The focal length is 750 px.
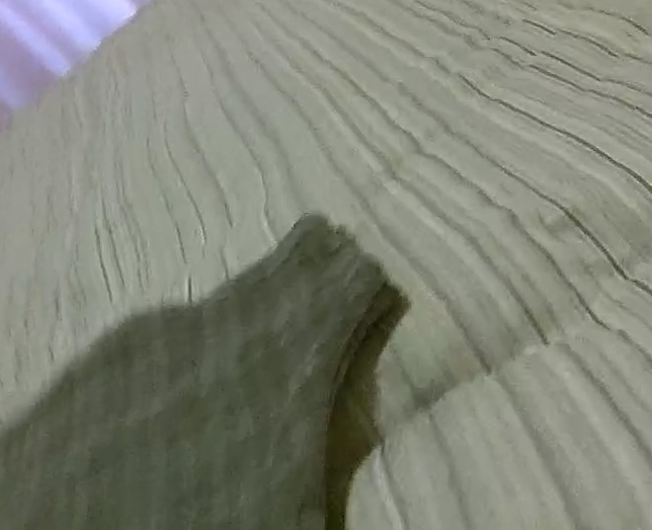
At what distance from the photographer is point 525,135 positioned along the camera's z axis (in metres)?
0.355

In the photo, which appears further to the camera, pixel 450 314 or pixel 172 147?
pixel 172 147

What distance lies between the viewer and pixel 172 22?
3.374 feet

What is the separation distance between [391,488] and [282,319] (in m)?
0.122

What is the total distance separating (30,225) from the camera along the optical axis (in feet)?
2.502

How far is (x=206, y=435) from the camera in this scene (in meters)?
0.308

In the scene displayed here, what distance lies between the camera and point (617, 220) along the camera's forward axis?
278 millimetres

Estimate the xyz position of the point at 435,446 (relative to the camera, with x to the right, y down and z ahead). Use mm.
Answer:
(37, 59, 244)

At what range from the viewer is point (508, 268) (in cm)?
29.2

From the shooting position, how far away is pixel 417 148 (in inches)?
15.98

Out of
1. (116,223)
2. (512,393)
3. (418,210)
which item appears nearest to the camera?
(512,393)

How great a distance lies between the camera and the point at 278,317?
1.144 feet

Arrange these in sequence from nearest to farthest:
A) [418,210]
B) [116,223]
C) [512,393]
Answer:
[512,393]
[418,210]
[116,223]

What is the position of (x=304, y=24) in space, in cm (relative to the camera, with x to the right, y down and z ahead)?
(-1.6, -22.6, 68.0)

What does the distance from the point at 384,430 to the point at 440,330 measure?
0.046 m

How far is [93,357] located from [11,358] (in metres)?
0.153

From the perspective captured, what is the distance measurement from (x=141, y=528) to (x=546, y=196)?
22.0 centimetres

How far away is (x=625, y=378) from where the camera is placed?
0.719 ft

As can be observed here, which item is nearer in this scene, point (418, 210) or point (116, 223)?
point (418, 210)

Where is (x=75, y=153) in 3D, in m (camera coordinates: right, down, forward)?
(-0.288, -0.139, 0.845)

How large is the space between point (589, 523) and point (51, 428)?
0.312 meters

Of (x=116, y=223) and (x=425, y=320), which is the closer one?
(x=425, y=320)

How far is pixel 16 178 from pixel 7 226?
0.177m
